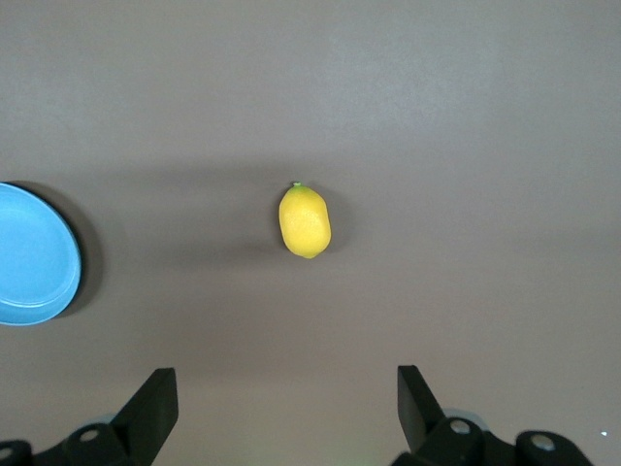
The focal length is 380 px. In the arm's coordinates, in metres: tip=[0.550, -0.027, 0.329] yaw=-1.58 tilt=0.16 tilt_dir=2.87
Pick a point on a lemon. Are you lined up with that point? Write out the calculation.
Lemon: at (303, 213)
Spot straight below the gripper: (310, 222)
Gap right in the image: about -0.008 m
Gap up in the image: about 0.011 m
Image right, in the arm's axes = (cos(yaw), sin(yaw)) = (cos(-1.58), sin(-1.58)) = (-0.009, -1.000)
Image up, in the arm's axes = (-sin(yaw), cos(yaw)) = (1.000, -0.009)
Move = gap right * image right + gap up * image up = -0.008 * (-0.009, -1.000) + 0.011 * (1.000, -0.009) = (0.011, 0.008) m
New position = tip + move = (0.550, -0.027) + (0.011, 0.008) = (0.561, -0.019) m
Distance to move = sqrt(0.011^2 + 0.008^2) = 0.014 m
Lined up (within 0.02 m)? 0.014 < 0.02, so yes
